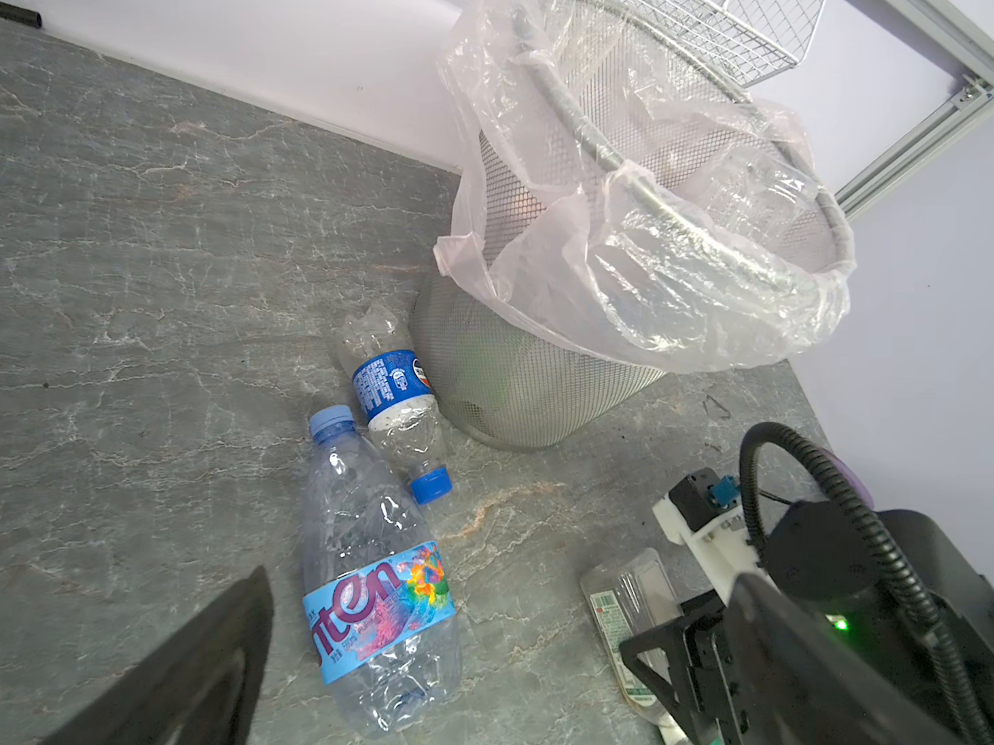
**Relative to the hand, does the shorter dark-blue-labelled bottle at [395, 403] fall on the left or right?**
left

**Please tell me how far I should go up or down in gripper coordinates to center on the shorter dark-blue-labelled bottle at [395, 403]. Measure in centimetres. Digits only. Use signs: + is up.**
-11.0

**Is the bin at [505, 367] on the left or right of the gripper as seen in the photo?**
right

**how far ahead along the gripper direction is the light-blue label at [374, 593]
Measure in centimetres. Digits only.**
13.4

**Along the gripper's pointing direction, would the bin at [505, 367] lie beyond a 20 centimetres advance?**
yes

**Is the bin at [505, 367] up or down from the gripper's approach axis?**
down

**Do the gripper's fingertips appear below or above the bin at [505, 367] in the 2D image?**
below

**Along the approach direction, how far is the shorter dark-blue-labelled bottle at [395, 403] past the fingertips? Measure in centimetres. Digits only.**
23.9

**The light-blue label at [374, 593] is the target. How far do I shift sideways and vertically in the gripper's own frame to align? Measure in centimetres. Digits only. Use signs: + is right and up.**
-7.0, -17.6

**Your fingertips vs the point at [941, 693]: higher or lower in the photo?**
higher

